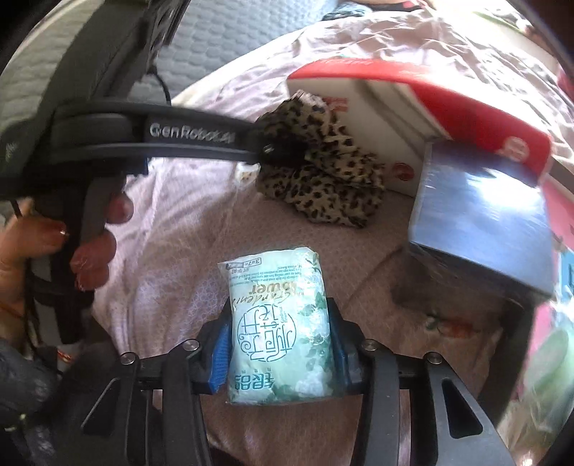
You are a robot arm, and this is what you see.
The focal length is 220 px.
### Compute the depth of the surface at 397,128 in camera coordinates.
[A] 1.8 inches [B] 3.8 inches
B

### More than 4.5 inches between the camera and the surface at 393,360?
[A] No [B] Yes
A

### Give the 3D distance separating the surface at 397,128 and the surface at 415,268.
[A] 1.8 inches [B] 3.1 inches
B

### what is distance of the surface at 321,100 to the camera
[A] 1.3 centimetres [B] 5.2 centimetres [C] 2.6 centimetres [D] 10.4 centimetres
D

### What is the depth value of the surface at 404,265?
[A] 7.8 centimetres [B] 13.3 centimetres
A

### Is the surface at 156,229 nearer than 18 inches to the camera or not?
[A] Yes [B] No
A

